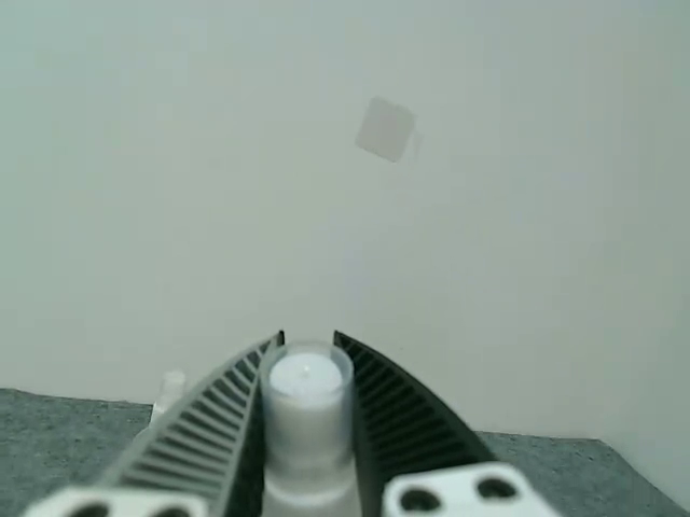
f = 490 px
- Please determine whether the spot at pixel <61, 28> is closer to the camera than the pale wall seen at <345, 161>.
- Yep
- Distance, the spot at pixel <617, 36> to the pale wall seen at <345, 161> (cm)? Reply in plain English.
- The spot at pixel <617, 36> and the pale wall seen at <345, 161> are 33.3 cm apart.
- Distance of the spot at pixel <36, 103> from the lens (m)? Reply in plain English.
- In camera coordinates, the spot at pixel <36, 103> has a depth of 0.415 m.
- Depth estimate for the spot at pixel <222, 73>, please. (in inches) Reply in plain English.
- The camera sees the spot at pixel <222, 73> at a depth of 17.6 in.
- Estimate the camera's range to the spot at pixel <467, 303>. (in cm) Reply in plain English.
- In this image, the depth of the spot at pixel <467, 303> is roughly 59.0 cm.
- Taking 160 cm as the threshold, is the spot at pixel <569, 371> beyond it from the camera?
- Nope
